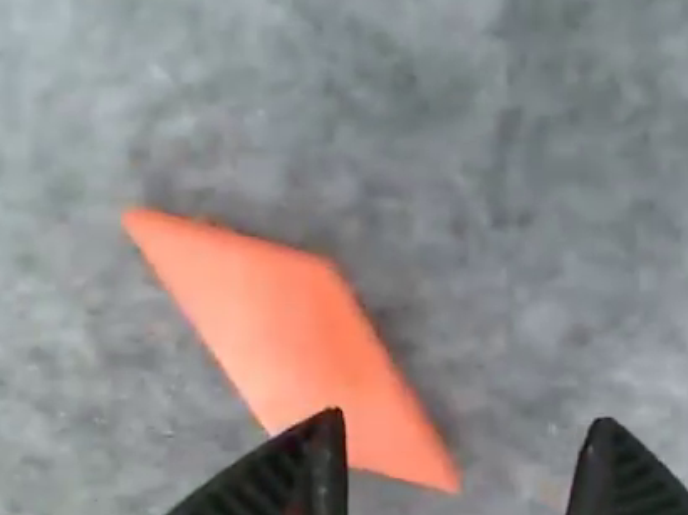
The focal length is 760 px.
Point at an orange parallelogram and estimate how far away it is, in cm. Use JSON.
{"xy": [291, 343], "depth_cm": 14.3}
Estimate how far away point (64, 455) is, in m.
0.15
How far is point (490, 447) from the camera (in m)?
0.15
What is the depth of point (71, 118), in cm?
13.1
